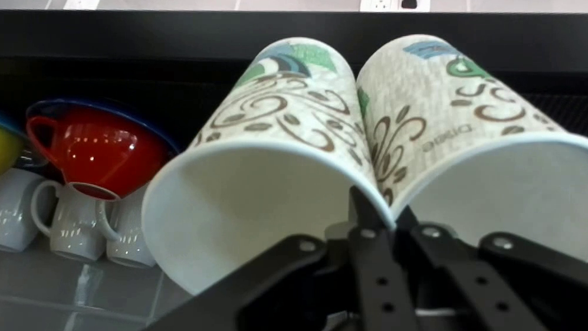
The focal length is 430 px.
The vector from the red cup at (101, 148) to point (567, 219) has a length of 33.2 cm.
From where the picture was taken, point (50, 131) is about 38.6 cm away.
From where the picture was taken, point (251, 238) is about 19.9 cm away.
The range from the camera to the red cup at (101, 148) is 36.3 cm.
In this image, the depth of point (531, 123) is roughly 13.6 cm.
